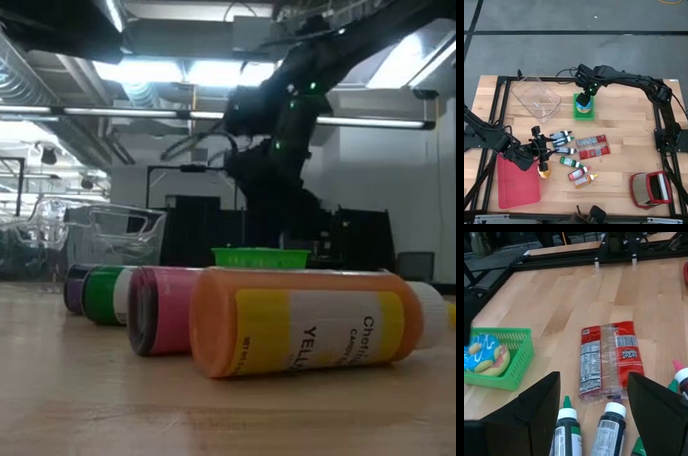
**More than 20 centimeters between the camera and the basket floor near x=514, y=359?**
Yes

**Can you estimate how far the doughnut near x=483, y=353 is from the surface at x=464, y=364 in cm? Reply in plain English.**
Approximately 3.6 centimeters.

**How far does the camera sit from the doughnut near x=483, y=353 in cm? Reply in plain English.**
35.2 centimeters, roughly.

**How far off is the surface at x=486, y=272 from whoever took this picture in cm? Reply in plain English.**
It's about 312.1 centimeters away.

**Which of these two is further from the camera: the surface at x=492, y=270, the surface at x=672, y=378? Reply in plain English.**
It would be the surface at x=492, y=270.

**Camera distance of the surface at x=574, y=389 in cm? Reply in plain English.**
Depth: 33.1 centimeters.

